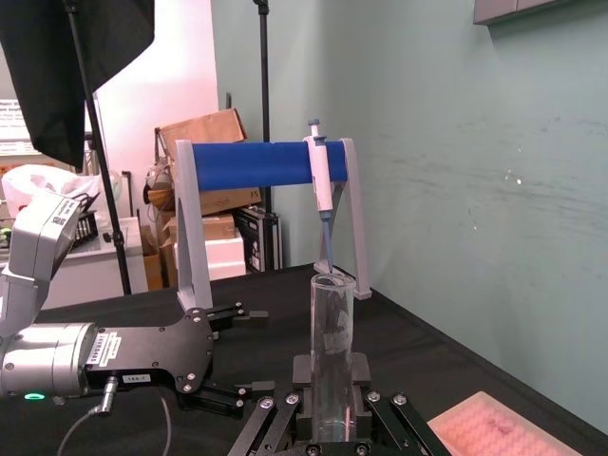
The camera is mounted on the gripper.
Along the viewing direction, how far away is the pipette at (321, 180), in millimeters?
About 596 millimeters from the camera.
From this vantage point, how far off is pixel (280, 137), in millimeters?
Approximately 1658 millimeters.
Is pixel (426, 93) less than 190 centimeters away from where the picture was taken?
yes
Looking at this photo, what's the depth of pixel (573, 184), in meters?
0.629 meters from the camera.
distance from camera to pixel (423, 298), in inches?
Approximately 39.4 inches.
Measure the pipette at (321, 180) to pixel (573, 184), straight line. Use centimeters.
My estimate is 43.0 centimeters.
